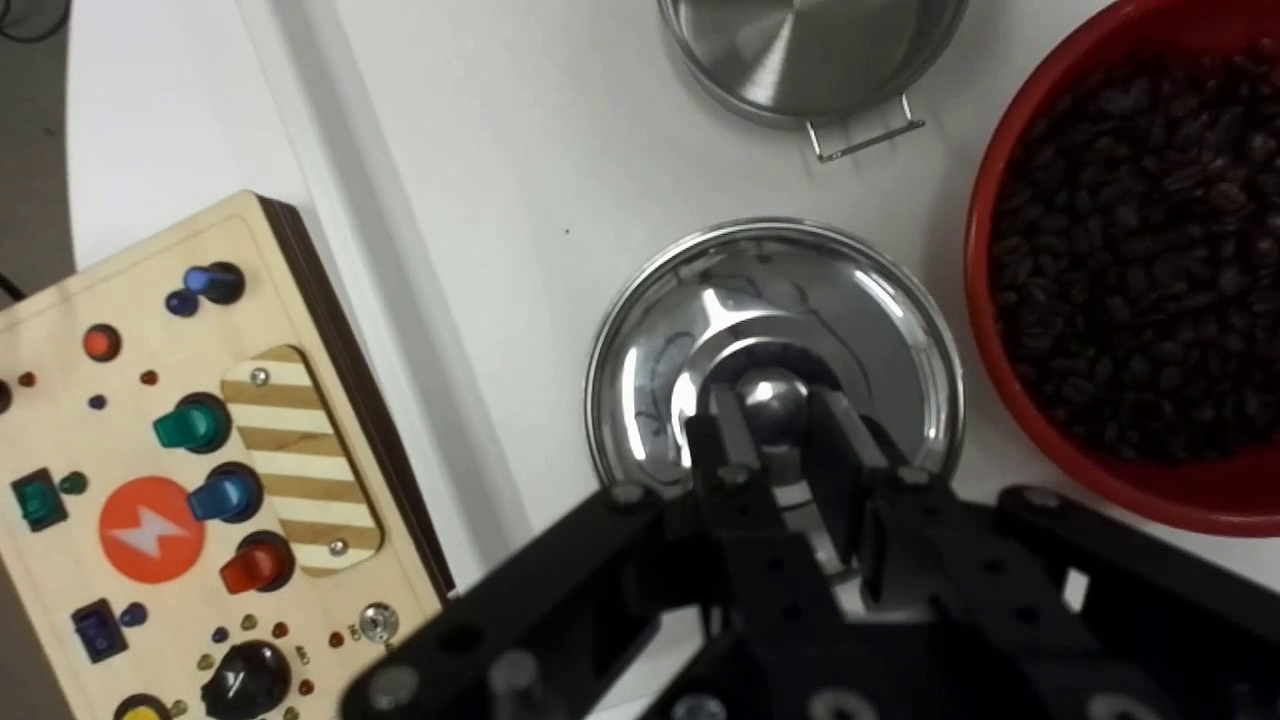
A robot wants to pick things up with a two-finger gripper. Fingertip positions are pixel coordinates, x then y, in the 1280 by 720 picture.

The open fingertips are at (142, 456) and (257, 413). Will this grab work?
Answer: Yes

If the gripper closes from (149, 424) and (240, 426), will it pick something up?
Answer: Yes

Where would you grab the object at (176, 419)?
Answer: [[121, 395], [267, 459]]

